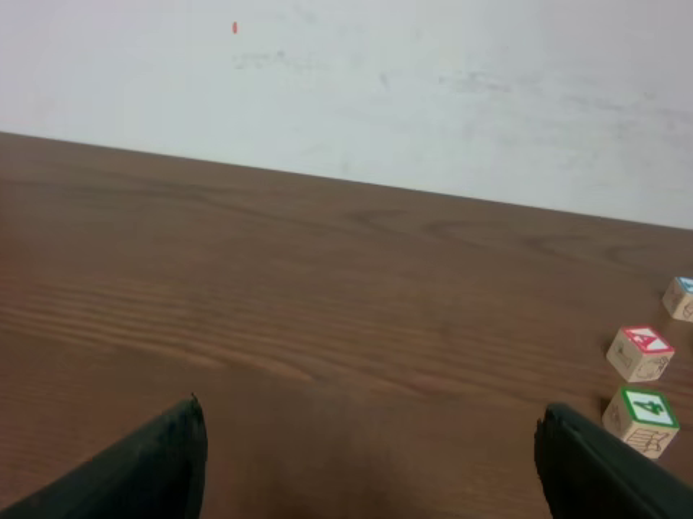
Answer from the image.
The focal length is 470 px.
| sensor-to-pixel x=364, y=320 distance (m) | 0.380 |
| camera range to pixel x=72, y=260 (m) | 0.420 |
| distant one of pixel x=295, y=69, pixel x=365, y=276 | pixel x=295, y=69 |
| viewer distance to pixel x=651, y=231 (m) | 0.580 |
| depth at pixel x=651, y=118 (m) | 0.528 |
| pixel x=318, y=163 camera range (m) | 0.613 |
